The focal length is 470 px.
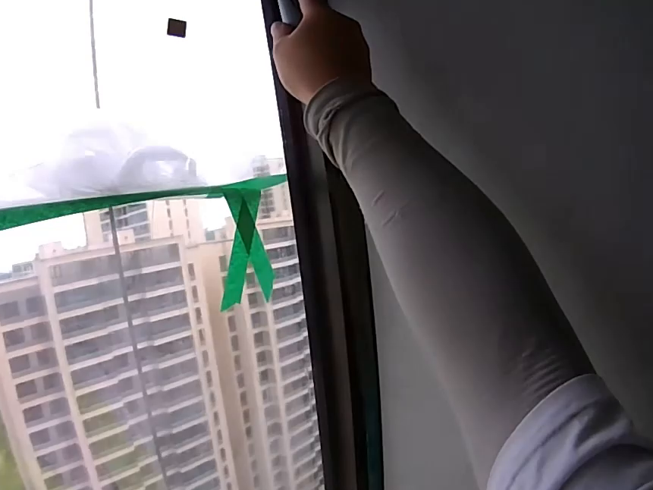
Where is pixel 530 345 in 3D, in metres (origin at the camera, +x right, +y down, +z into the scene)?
(0.102, 0.046, 0.213)

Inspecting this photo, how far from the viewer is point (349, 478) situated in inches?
18.50

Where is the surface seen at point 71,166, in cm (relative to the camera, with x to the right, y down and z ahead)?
(-21.5, -7.4, 35.7)

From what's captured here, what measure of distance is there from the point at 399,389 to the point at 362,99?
28.4cm

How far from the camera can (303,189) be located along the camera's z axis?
0.47 metres

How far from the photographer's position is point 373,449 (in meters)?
0.47

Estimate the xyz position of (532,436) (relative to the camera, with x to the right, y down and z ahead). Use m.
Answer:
(0.095, 0.082, 0.183)

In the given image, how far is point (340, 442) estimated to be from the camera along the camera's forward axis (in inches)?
18.59

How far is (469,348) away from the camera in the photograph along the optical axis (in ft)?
0.77

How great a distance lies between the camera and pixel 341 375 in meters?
0.46

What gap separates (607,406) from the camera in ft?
0.59

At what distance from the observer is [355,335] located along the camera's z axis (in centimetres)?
45.8

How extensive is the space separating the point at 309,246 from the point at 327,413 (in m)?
0.18

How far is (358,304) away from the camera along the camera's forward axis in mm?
454
